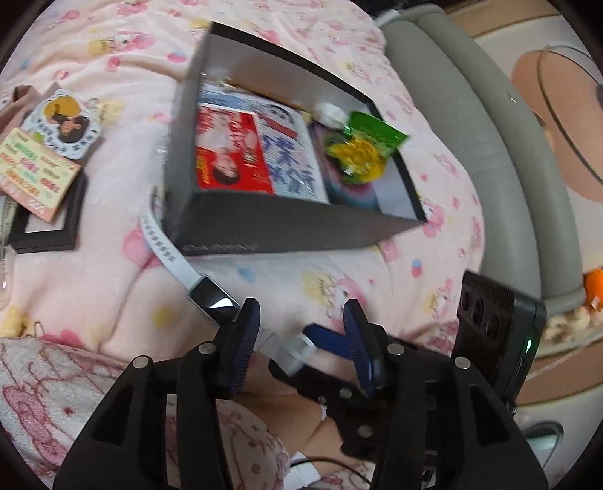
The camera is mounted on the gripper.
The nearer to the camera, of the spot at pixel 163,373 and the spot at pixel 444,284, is the spot at pixel 163,373.
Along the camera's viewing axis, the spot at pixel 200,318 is 16.1 cm out.
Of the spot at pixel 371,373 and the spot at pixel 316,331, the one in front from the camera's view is the spot at pixel 371,373.
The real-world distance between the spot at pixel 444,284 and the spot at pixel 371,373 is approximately 39.7 cm.
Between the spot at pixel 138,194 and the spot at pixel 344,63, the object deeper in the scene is the spot at pixel 344,63.
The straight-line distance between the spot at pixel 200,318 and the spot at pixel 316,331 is 9.0 cm.
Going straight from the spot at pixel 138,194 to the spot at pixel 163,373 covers 15.5 cm.
